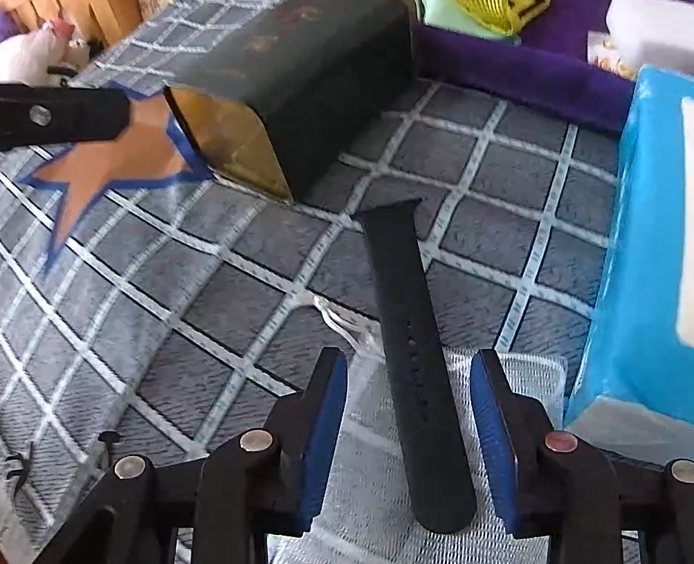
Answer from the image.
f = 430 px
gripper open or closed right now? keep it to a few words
It's open
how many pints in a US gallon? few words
8 pints
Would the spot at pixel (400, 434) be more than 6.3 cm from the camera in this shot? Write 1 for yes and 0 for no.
1
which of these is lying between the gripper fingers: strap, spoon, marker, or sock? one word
Strap
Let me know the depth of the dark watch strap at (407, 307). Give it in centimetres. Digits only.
16.2
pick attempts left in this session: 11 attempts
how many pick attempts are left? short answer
11 attempts
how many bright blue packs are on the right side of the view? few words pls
One blue pack
